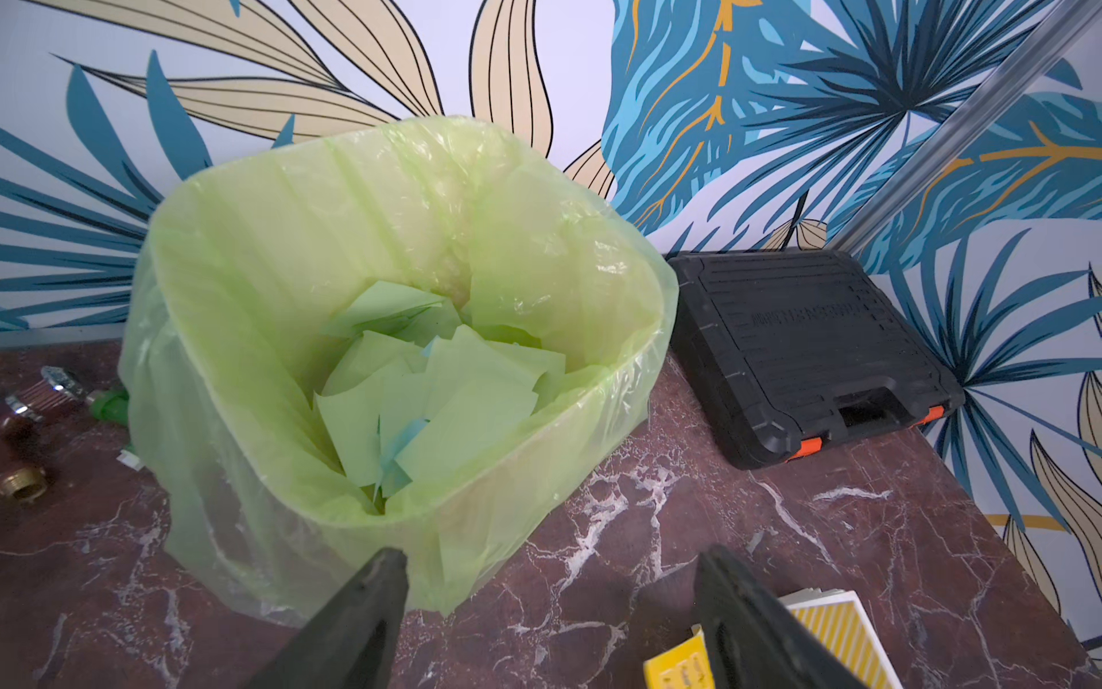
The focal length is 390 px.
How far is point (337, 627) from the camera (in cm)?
6.8
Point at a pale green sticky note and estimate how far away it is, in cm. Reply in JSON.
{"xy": [488, 405], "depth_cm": 25.9}
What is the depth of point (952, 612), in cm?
43.6
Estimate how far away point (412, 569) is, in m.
0.14
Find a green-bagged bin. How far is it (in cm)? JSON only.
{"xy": [430, 204], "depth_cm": 28.0}
